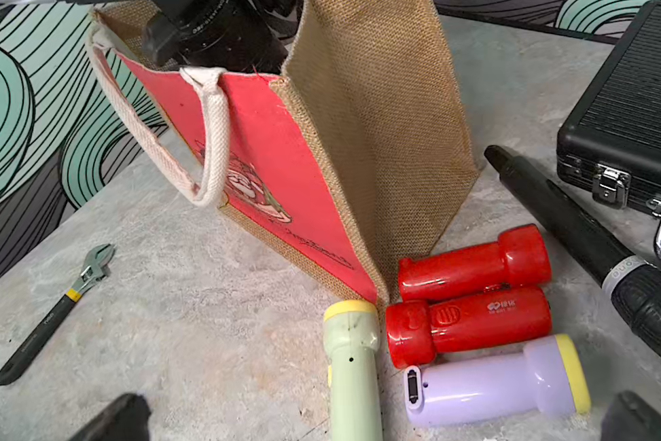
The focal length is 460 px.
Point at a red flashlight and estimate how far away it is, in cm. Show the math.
Pixel: (500, 317)
Opposite edges: (386, 337), (549, 312)
Apparent size = √((549 − 386)² + (337 − 312)²) = 165 px
Real size ≈ 12.3 cm
Distance = focal length × real size / apparent size = 460 × 12.3 / 165 = 34.3 cm
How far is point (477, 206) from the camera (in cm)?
44.8
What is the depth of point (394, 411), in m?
0.35
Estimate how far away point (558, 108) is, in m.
0.50
